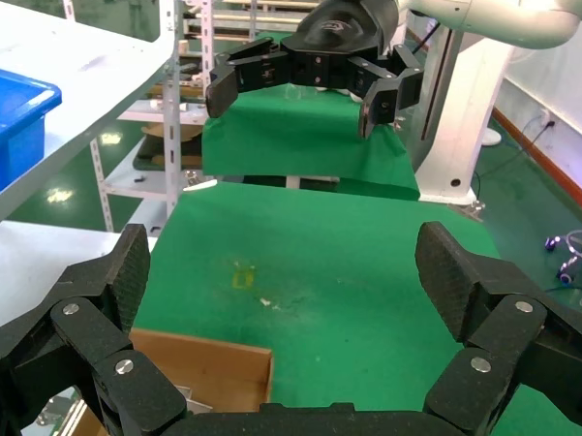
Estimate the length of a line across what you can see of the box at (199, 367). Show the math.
Actual size: about 7.0 cm
Endpoints: (194, 399), (204, 339)
Size in the image = sqrt((204 - 194)^2 + (399 - 339)^2) = 61 px
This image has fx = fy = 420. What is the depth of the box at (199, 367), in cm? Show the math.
Distance = focal length * actual size / size in the image = 420 * 7.0 / 61 = 48.2 cm
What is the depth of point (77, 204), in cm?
224.8
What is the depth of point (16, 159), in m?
0.33
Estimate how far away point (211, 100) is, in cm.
28.6
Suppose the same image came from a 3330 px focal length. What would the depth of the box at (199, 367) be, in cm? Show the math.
Distance = focal length * actual size / size in the image = 3330 * 7.0 / 61 = 382.1 cm
